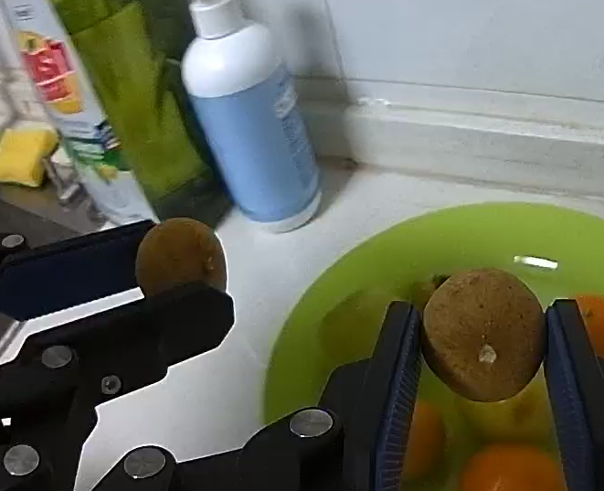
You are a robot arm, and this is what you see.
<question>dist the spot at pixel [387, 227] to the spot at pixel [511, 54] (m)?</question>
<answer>The estimated distance from the spot at pixel [511, 54] to the spot at pixel [387, 227] is 0.131 m.</answer>
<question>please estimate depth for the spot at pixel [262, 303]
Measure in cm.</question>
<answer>The distance between the lens and the spot at pixel [262, 303] is 34.0 cm.</answer>
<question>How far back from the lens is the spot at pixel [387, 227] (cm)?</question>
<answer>Looking through the camera, the spot at pixel [387, 227] is about 35.3 cm away.</answer>
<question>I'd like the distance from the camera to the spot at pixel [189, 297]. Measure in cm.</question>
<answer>The estimated depth of the spot at pixel [189, 297] from the camera is 13.5 cm.</answer>
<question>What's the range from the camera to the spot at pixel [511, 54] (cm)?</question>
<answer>The range from the camera to the spot at pixel [511, 54] is 29.2 cm.</answer>
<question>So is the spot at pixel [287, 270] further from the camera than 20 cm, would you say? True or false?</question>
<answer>true</answer>
